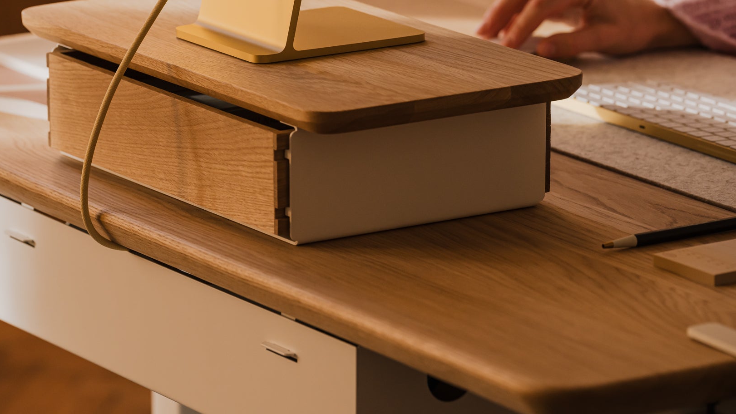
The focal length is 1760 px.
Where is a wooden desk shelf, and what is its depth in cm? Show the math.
Position in the image: (306, 121)
Edge pixels: (49, 91), (546, 152)
Apparent size = sqrt((546 - 49)^2 + (152 - 91)^2) = 501 px
Real size: about 35.7 cm
Distance from the camera = focal length * real size / apparent size = 1760 * 35.7 / 501 = 125.4 cm
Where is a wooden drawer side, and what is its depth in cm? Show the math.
Position in the image: (171, 142)
Edge pixels: (49, 86), (286, 194)
Apparent size = sqrt((286 - 49)^2 + (194 - 86)^2) = 260 px
Real size: about 19.1 cm
Distance from the camera = focal length * real size / apparent size = 1760 * 19.1 / 260 = 129.3 cm
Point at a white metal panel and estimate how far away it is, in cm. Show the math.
Position in the image: (417, 173)
Edge pixels: (291, 194), (544, 150)
Apparent size = sqrt((544 - 291)^2 + (194 - 150)^2) = 257 px
Real size: about 18.1 cm
Distance from the camera = focal length * real size / apparent size = 1760 * 18.1 / 257 = 124.0 cm
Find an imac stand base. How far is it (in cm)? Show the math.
Position in the image: (309, 36)
Edge pixels: (180, 37), (422, 31)
Apparent size = sqrt((422 - 180)^2 + (37 - 31)^2) = 242 px
Real size: about 18.5 cm
Distance from the camera = focal length * real size / apparent size = 1760 * 18.5 / 242 = 134.5 cm
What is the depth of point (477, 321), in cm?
109.8
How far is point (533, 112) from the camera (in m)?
1.272
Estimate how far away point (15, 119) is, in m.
1.525
